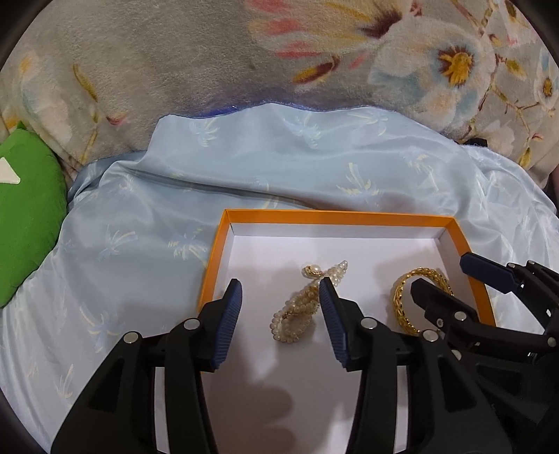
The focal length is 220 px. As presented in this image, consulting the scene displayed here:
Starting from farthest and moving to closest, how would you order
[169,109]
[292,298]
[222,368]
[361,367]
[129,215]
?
[169,109] > [129,215] > [292,298] > [222,368] > [361,367]

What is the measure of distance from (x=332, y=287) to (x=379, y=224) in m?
0.09

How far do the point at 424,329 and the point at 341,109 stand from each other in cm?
23.2

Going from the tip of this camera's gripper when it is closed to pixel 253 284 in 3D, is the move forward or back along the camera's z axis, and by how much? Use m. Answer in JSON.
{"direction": "forward", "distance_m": 0.022}

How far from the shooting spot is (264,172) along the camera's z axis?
18.6 centimetres

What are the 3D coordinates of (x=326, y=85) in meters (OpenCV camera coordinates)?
(0.055, -0.164, 0.206)

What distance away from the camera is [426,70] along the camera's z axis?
0.537 feet

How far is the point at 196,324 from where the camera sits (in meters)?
0.07

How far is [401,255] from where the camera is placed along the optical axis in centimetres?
16.1

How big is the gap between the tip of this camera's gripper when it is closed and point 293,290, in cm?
2.3

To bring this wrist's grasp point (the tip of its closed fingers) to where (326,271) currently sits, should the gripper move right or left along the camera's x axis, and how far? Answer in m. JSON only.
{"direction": "right", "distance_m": 0.035}

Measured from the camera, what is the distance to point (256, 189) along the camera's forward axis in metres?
0.18

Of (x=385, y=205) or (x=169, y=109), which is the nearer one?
(x=385, y=205)

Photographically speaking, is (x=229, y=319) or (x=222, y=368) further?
(x=222, y=368)

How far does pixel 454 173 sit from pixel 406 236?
111 mm

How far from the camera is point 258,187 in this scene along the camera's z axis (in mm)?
182

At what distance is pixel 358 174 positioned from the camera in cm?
18.4

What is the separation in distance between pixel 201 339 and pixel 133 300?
0.11 metres

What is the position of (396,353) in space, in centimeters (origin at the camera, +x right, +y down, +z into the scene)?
(4.4, 4.7, 6.1)

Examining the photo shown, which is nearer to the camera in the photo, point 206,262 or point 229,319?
point 229,319

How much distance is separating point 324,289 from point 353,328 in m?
0.03

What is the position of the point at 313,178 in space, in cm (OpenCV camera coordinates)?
(3.0, -4.2, 18.3)

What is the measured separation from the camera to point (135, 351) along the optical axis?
0.185ft

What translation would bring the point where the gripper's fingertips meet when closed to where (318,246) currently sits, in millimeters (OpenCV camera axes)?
(31, -19, 41)

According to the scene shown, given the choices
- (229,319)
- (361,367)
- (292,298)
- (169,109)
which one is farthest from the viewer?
(169,109)

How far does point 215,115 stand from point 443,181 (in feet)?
0.86

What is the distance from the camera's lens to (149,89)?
0.18 metres
